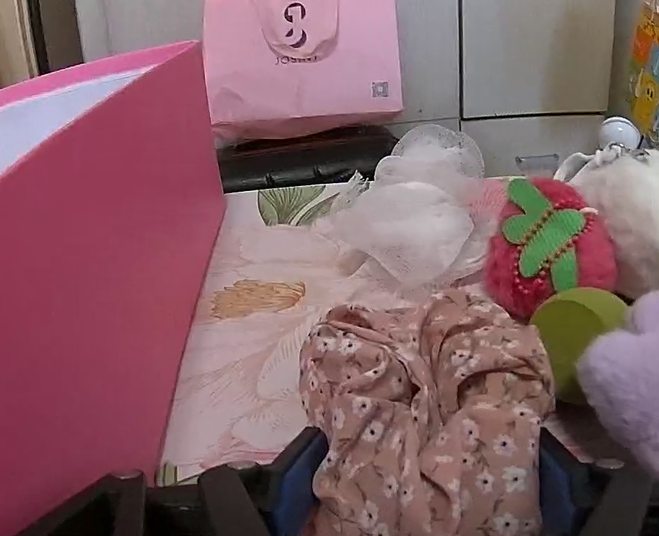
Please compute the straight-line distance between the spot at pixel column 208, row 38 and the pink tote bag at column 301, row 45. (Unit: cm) 15.5 centimeters
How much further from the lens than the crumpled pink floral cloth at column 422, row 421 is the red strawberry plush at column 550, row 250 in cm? 6.4 centimeters
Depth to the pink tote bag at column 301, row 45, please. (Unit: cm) 79.3 centimeters
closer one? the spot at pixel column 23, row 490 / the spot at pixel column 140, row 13 the spot at pixel column 23, row 490
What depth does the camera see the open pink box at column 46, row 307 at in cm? 11.0 centimeters
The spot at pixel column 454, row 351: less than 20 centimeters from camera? yes
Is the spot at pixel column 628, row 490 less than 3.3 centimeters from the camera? no
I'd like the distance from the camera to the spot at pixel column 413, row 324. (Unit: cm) 15.0 centimeters
